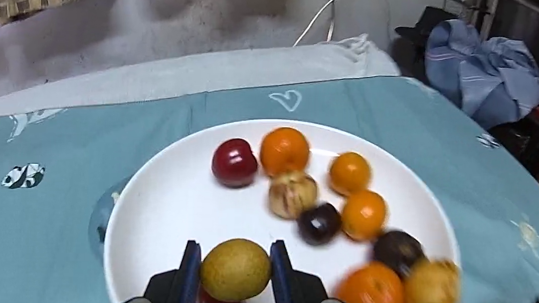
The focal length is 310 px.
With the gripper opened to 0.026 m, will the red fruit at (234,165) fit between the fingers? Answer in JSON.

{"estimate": false}

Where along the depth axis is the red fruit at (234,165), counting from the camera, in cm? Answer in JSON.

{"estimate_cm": 25.2}

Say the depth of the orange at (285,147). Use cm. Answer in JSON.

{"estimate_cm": 25.2}

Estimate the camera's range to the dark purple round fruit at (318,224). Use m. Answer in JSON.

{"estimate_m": 0.211}

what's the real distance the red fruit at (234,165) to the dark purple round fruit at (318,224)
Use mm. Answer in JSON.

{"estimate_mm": 83}

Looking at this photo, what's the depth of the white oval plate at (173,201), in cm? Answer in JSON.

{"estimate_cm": 24.8}

